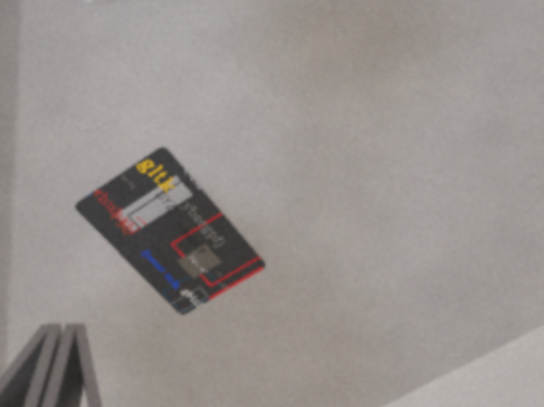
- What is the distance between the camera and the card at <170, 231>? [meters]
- Approx. 0.336 m
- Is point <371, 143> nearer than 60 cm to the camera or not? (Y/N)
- Y
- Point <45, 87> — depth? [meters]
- Approx. 0.290 m
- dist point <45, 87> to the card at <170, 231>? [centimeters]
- Approx. 9.1 cm
